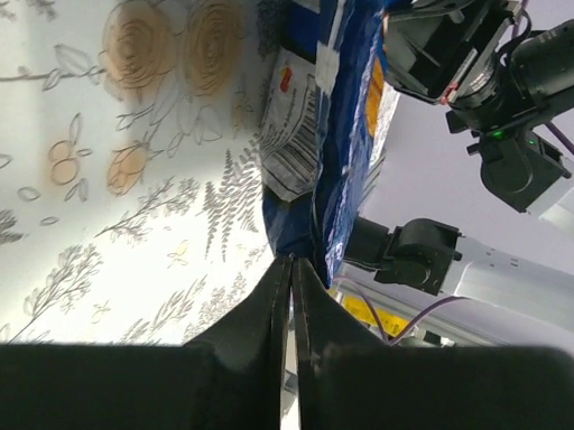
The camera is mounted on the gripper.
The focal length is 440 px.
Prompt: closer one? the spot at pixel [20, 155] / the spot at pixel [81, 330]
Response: the spot at pixel [20, 155]

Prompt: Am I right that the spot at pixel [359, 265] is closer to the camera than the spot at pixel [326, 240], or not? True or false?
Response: false

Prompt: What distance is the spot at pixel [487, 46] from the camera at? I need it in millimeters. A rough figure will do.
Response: 337 mm

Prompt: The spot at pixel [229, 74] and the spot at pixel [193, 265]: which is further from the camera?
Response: the spot at pixel [193, 265]

